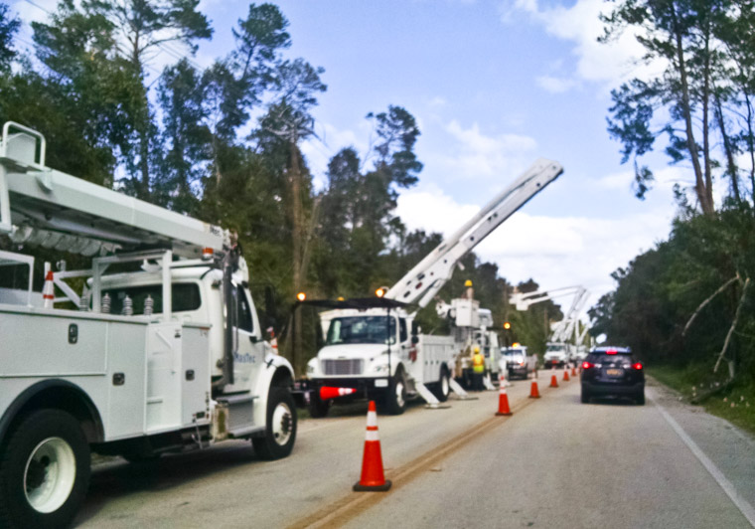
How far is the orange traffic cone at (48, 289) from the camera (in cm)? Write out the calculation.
Opposite edges: (48, 270), (48, 308)
Real size ≈ 38.2 cm
Apparent size = 308 − 270 = 38 px
Focal length ≈ 780 px
Depth = focal length × real size / apparent size = 780 × 38.2 / 38 = 784.1 cm
